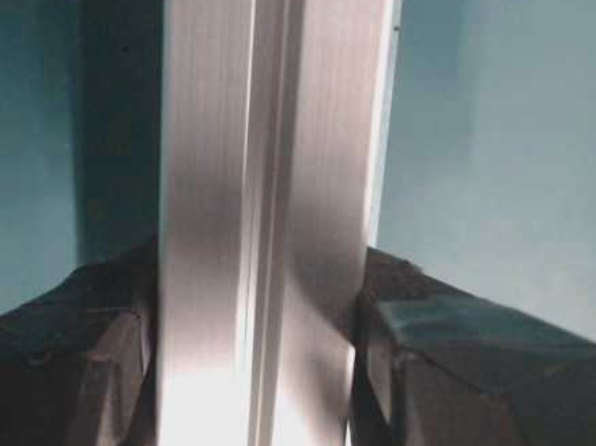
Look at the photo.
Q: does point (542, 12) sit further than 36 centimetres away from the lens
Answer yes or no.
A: No.
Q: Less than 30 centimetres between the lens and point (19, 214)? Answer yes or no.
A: Yes.
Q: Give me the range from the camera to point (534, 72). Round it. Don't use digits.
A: Eighteen centimetres.
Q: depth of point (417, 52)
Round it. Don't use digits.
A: Eighteen centimetres.
